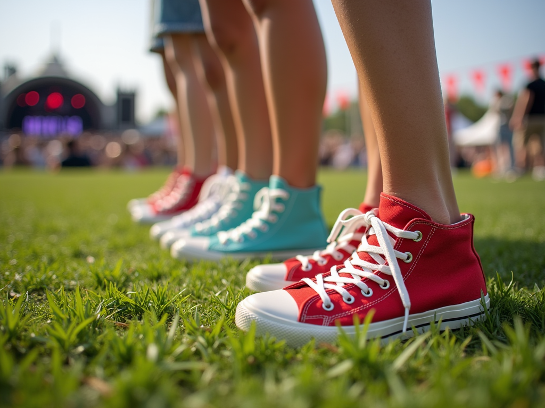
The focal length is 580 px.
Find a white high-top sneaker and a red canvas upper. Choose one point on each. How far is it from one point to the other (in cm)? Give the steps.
White high-top sneaker: at (201, 209), depth ≈ 113.5 cm
Red canvas upper: at (421, 275), depth ≈ 59.9 cm
Difference across the image ≈ 29.7 cm
Depth difference = 113.5 − 59.9 = 53.6 cm
Straight-line distance = √(difference across the image² + depth difference²) = √(29.7² + 53.6²) = 61.3 cm
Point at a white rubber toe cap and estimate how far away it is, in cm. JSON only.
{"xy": [271, 306], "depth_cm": 58.8}
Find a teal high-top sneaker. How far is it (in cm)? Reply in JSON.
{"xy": [267, 228], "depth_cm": 88.8}
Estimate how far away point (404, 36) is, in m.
0.592
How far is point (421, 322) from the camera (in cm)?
59.7
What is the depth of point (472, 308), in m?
0.605
